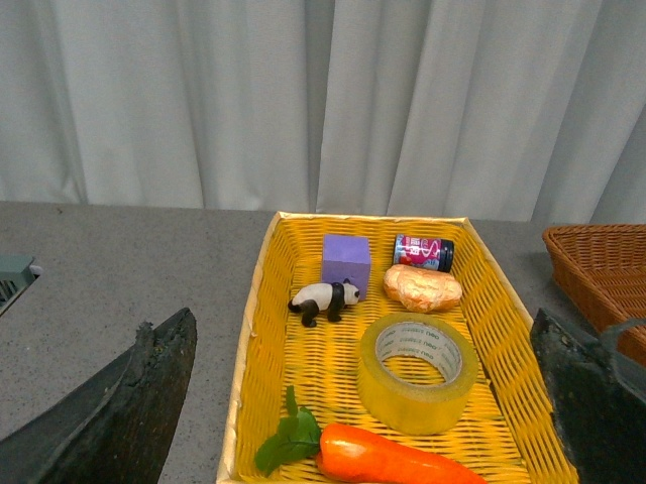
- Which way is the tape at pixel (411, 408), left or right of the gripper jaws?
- Confirmed: right.
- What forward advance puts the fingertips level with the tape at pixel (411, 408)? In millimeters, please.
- 153mm more.
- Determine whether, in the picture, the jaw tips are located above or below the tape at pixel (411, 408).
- The jaw tips appear above the tape at pixel (411, 408) in the picture.
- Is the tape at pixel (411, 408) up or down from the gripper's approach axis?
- Go down.
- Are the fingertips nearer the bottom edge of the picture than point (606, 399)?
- No.
